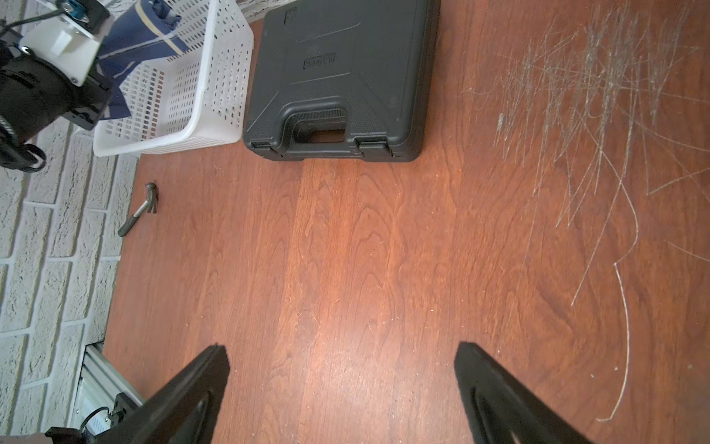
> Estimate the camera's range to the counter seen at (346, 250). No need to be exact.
~32 cm
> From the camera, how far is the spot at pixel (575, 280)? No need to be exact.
~21 cm
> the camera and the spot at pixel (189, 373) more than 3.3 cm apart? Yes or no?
Yes
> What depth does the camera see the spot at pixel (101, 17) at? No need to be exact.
~28 cm
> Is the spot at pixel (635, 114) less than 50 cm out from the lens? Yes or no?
Yes
